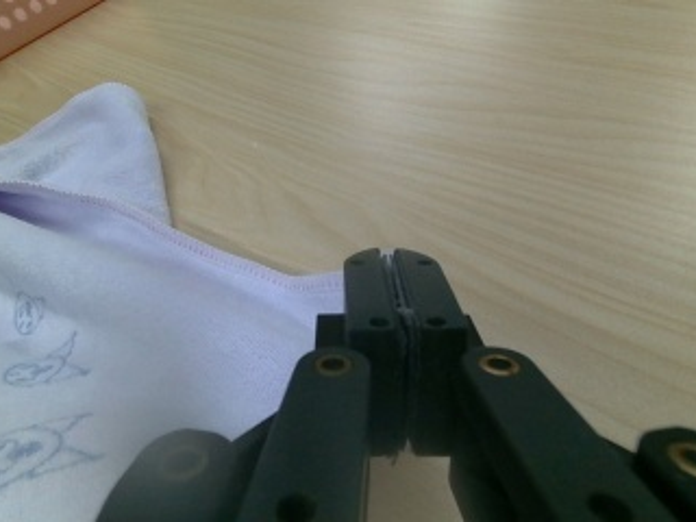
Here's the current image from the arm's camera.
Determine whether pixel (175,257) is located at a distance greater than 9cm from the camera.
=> Yes.
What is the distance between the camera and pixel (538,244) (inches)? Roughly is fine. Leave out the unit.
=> 7
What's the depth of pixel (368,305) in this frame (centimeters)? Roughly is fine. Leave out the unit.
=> 9
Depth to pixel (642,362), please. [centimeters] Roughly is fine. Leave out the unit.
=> 15
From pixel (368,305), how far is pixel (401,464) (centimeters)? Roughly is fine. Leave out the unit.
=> 8
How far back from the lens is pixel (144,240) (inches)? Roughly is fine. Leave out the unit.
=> 8
